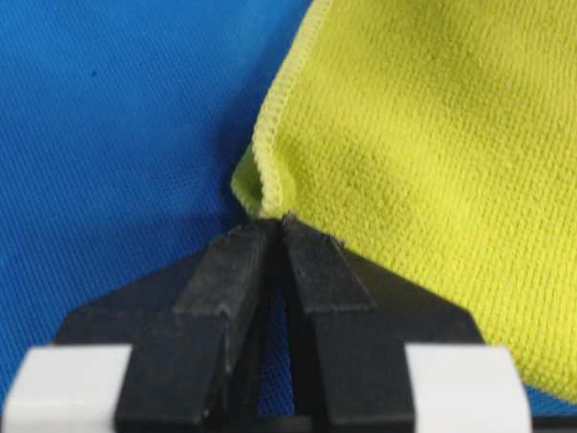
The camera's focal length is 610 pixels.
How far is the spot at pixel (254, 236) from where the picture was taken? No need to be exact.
12 centimetres
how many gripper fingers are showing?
Two
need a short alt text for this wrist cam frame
Gripper jaws at a folded cloth edge
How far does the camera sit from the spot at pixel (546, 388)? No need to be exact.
14 centimetres
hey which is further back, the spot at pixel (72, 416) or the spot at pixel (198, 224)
the spot at pixel (198, 224)
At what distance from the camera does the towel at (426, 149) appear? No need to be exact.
16 centimetres
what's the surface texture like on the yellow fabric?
It has a fine, slightly nubby weave all over.
